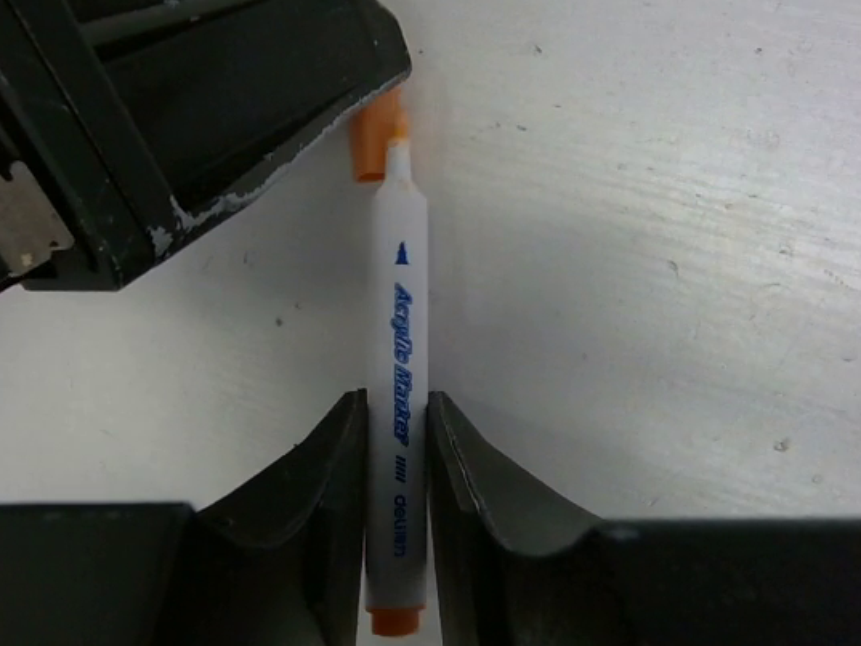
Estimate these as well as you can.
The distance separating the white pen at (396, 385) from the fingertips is 0.012 meters.
